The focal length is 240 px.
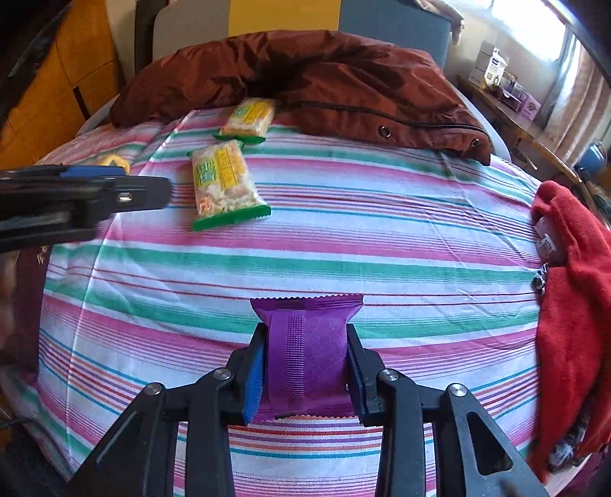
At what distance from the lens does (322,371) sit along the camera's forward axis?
0.294ft

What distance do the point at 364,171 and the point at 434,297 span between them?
0.136m

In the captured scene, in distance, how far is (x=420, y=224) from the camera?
0.188 m

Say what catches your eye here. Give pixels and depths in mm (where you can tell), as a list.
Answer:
- purple foil snack packet [309,356]: 92 mm
- striped pink-green-white bed sheet [382,237]: 180 mm
- red fleece garment [577,314]

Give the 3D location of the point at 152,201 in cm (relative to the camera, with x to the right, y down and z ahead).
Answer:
(-8.4, -3.7, 10.6)

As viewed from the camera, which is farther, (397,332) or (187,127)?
(187,127)

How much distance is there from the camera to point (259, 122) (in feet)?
0.728

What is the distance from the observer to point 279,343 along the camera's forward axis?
95 mm

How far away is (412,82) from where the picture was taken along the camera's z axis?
19.6 centimetres

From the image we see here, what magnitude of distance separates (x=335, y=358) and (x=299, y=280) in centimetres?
7.5

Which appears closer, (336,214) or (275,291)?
(275,291)

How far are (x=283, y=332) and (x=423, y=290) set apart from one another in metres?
0.117

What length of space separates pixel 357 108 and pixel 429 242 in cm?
17.4

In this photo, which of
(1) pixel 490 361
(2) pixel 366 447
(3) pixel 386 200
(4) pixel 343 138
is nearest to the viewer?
(2) pixel 366 447

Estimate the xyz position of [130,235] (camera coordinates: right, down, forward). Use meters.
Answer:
(-0.155, -0.029, 0.165)

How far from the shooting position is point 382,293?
0.517 ft

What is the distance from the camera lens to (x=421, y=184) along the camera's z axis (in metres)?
0.212

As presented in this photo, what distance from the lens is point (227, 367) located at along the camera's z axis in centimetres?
8.1
